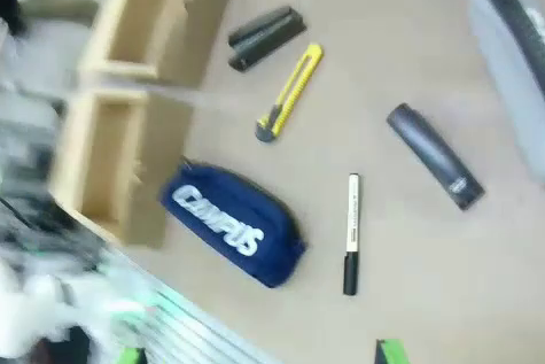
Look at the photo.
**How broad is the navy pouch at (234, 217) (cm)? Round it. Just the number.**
10

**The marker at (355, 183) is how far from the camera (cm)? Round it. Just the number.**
45

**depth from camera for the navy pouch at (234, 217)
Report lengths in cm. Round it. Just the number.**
52

